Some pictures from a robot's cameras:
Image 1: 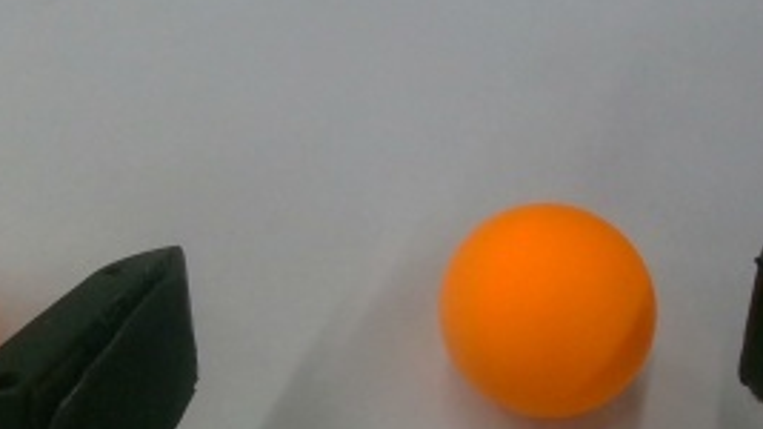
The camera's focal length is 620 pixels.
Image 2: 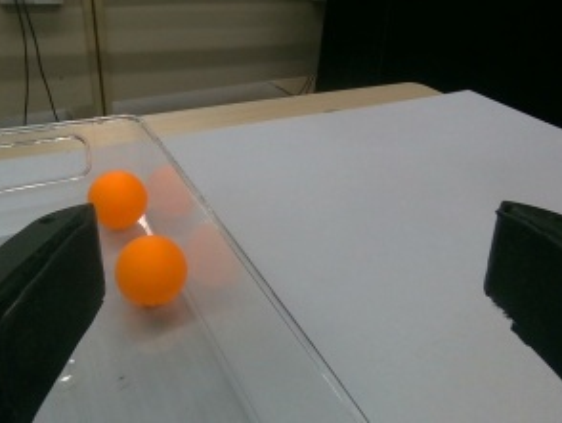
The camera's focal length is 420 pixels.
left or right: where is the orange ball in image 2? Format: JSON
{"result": "left"}
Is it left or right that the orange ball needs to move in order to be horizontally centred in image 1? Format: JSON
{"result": "left"}
